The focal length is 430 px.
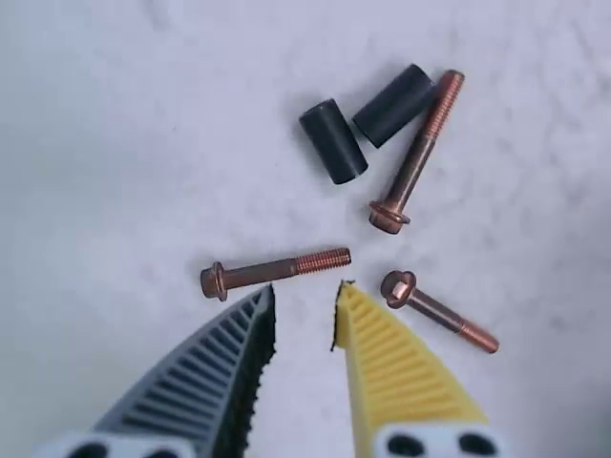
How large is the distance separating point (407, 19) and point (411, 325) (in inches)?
5.90

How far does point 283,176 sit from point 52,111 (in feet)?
0.365

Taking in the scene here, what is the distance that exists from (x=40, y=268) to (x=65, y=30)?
12.2cm

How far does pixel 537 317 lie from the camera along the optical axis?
0.226 meters

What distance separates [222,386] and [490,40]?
7.02 inches

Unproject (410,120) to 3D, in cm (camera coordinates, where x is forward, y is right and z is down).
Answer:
(18.9, 4.5, -4.9)

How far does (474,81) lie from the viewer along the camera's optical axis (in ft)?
0.630

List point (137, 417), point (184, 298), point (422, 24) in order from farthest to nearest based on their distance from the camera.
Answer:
1. point (184, 298)
2. point (422, 24)
3. point (137, 417)

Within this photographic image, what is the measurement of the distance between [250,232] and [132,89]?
8.5 cm

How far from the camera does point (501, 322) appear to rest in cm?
22.8

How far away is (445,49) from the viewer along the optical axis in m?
0.188

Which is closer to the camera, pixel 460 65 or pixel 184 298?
pixel 460 65

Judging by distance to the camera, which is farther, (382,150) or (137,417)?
(382,150)

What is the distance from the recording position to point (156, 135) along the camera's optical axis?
0.670 ft

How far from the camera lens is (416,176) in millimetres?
200

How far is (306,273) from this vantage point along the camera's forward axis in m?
0.221

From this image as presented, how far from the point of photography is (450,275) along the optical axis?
0.221m

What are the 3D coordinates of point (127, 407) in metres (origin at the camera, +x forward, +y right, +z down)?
(0.083, -0.035, 0.034)

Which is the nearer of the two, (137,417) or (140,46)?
(137,417)

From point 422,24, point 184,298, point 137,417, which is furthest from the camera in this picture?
point 184,298

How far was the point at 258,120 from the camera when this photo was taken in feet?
0.653

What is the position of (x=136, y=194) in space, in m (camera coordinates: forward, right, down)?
(0.215, -0.084, -0.019)

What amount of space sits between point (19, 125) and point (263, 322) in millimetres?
171
